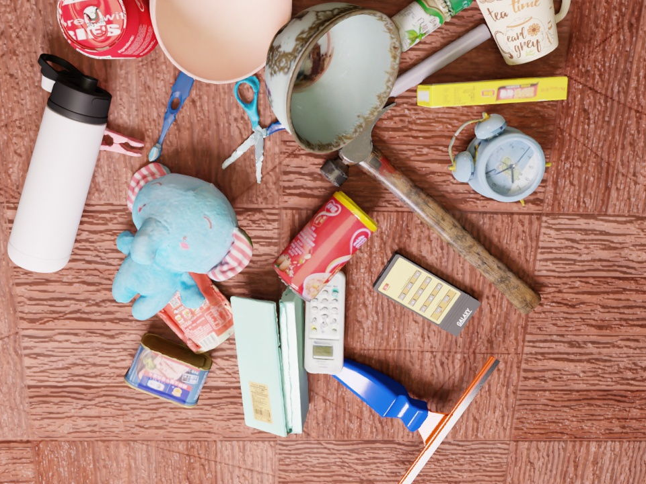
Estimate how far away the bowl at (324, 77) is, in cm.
66.3
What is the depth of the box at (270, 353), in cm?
78.7
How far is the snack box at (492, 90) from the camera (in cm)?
69.9
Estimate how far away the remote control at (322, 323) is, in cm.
78.6
